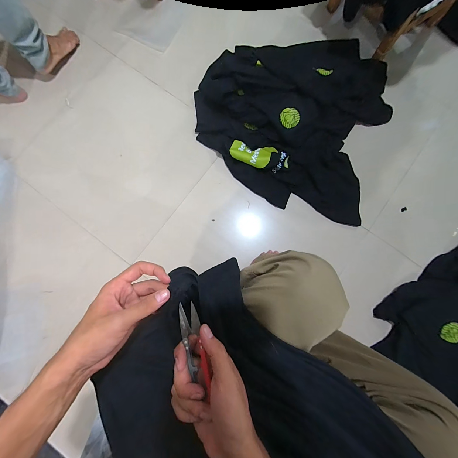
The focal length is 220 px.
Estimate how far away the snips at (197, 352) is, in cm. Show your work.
Edge pixels: (183, 307), (206, 400)
True span ≈ 11.6 cm
Span in pixels = √((206 - 183)² + (400 - 307)²) = 96 px
Depth = focal length × true span / span in pixels = 220 × 11.6 / 96 = 26.6 cm
